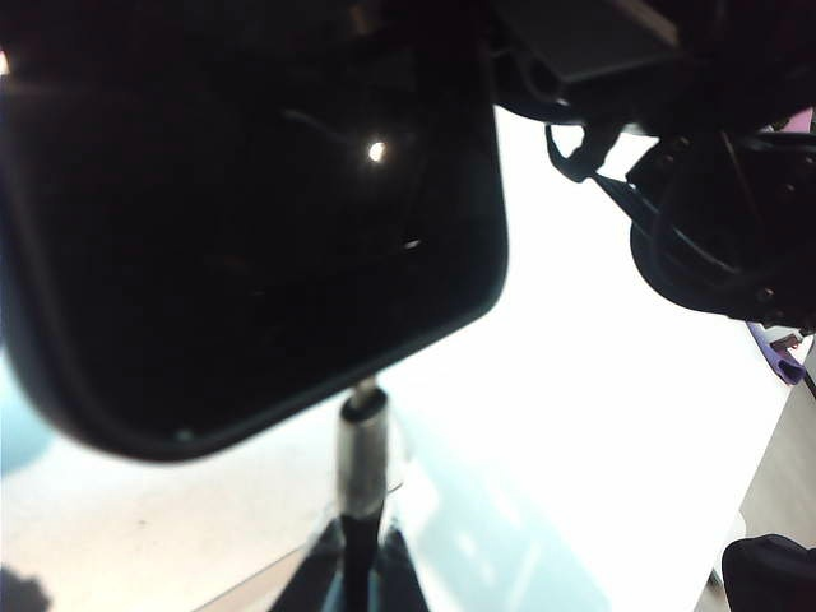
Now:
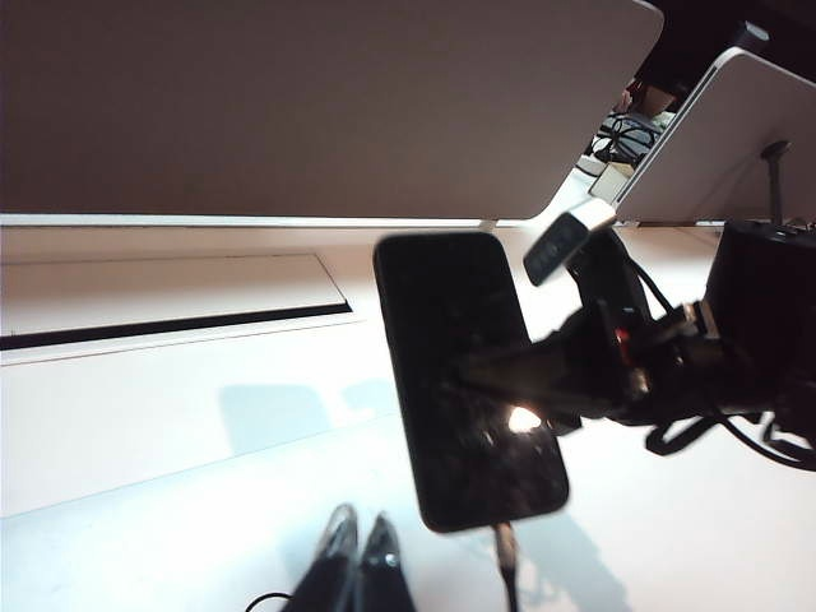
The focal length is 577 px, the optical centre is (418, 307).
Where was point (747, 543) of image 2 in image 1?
[603, 375]
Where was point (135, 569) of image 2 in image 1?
out of view
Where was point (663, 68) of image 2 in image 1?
out of view
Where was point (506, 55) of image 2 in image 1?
out of view
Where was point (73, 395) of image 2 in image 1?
out of view
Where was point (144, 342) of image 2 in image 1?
out of view
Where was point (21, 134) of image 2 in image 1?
out of view
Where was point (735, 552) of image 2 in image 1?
[590, 380]
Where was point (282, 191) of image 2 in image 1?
out of view
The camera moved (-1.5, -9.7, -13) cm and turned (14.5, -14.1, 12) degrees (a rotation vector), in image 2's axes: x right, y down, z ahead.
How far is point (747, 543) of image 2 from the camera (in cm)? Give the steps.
Match in image 1: (603, 375)
Lens distortion: small
Without the rotation = (603, 375) rotated by (-14.5, 14.1, -12) degrees = (824, 484)
Disparity in x = 824 - 747 = 77 px
Pixels from centre = 824 - 418 = 406 px
Depth = (focal length · move right - pixels from centre · move ahead) / disparity = (577 · (-1.5) - 406 · (-13)) / 77 = (-865.5 - (-5278)) / 77 = 4412.5 / 77 = 57.3 cm
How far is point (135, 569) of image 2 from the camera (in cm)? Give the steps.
Match in image 1: out of view, so can't triangulate
Depth ≈ 32.2 cm
